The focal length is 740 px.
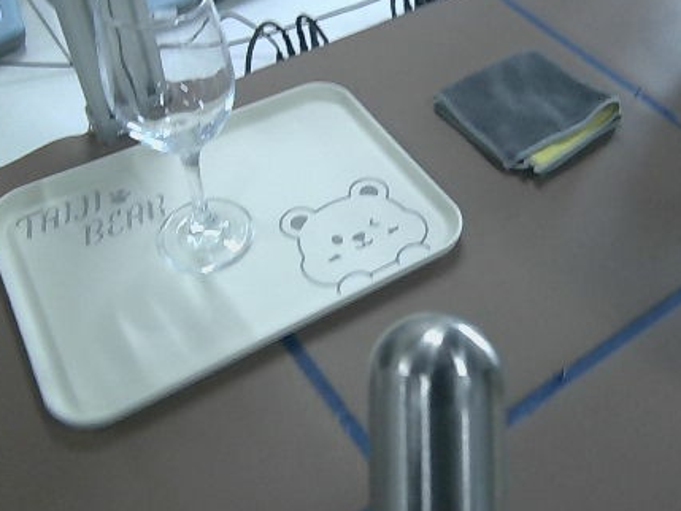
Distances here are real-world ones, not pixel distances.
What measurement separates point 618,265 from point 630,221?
49 mm

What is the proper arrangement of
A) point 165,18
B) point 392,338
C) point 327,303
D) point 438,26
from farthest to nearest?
point 438,26, point 327,303, point 165,18, point 392,338

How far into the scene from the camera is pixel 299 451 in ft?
1.47

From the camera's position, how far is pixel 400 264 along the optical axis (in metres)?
0.54

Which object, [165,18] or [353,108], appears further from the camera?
[353,108]

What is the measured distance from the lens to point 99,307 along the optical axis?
1.701 feet

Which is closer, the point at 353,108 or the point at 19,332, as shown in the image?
the point at 19,332

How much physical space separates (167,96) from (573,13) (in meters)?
0.49

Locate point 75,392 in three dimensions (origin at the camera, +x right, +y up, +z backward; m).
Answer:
(-0.164, -0.085, -0.474)

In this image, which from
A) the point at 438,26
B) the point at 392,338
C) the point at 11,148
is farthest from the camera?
the point at 11,148

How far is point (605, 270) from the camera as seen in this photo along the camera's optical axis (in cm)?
53.0

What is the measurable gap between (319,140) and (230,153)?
7.5 cm

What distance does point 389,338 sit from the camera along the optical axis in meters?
0.12

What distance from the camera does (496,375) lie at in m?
0.12

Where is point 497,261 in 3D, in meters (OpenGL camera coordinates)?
(0.116, -0.004, -0.539)

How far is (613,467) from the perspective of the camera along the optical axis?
434 mm

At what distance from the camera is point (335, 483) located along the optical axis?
434 mm

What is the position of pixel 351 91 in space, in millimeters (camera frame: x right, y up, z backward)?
(10, 151, -672)

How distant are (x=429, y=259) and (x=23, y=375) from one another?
0.919ft

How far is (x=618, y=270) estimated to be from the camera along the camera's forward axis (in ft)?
1.74

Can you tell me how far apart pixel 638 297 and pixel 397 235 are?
7.05 inches

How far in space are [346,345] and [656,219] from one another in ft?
0.87
